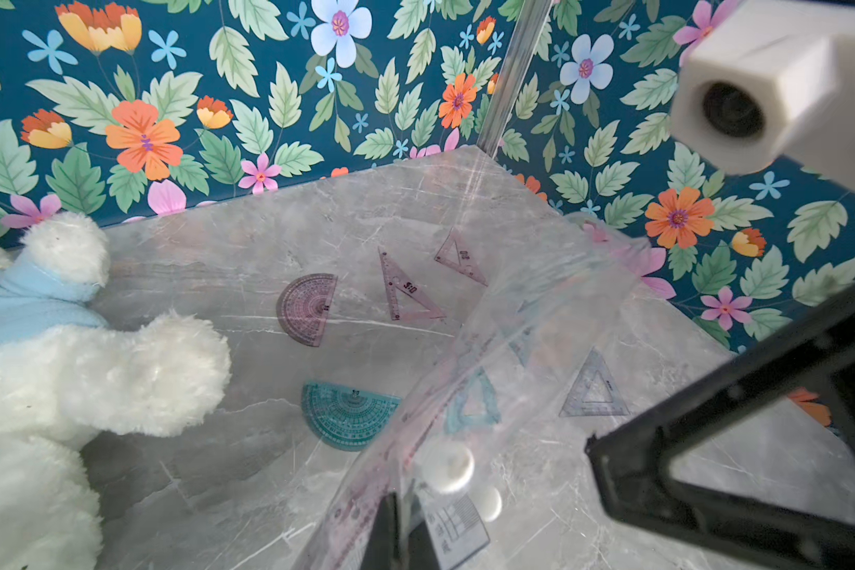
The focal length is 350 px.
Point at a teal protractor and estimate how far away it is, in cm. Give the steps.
Position in the image: (345, 415)
Endpoints: (340, 449), (353, 388)
Size in pixels = √((353 − 340)² + (449 − 388)²) = 62 px
True size ≈ 5.5 cm
Depth = focal length × true size ÷ size in pixels = 350 × 5.5 ÷ 62 = 31.0 cm
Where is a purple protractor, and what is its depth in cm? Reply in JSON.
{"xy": [306, 307], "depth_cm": 39.5}
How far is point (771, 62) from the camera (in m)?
0.082
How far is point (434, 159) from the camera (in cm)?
64.2
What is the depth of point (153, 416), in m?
0.214
